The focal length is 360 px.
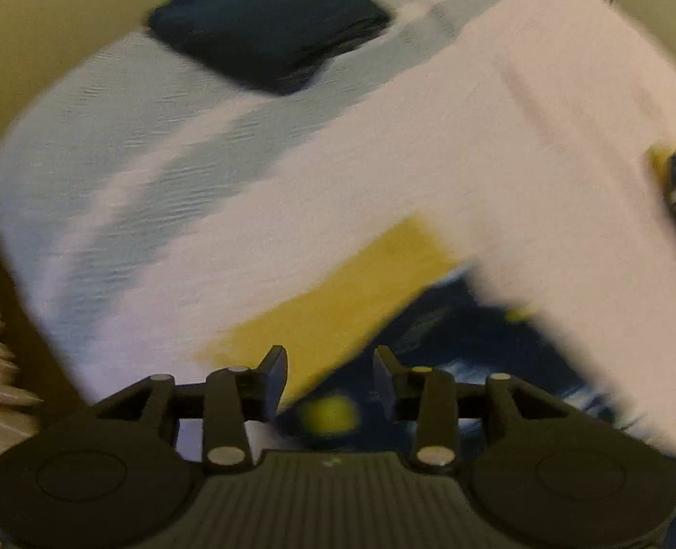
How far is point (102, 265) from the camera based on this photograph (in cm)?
24.9

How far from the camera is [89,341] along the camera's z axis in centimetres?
23.4

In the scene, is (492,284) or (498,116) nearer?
(492,284)

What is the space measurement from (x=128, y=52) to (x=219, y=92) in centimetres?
18.4

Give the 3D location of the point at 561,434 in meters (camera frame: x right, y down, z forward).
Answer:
(0.049, 0.035, 0.061)

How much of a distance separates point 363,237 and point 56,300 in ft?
0.90

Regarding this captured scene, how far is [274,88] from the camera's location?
31.7cm

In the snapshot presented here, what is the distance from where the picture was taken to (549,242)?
29.3 cm

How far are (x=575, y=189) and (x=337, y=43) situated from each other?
30.7 cm

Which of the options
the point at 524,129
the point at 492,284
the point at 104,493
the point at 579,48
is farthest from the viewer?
the point at 579,48

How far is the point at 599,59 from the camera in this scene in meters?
0.43

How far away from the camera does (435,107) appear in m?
0.34

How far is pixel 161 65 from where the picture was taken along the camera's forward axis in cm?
32.1

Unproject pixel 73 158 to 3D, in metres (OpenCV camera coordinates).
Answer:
(-0.269, -0.119, 0.277)

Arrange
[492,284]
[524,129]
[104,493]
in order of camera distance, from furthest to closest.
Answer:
[524,129], [492,284], [104,493]

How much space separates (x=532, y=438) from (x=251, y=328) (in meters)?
0.21

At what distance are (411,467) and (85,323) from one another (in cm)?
28.2

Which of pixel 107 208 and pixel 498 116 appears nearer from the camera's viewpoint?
pixel 107 208

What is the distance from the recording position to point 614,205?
0.32 metres

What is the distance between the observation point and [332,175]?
294mm

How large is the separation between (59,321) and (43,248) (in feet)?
0.25

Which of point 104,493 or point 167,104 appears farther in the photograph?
point 167,104

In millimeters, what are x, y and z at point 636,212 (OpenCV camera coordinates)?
(369, -77, 321)
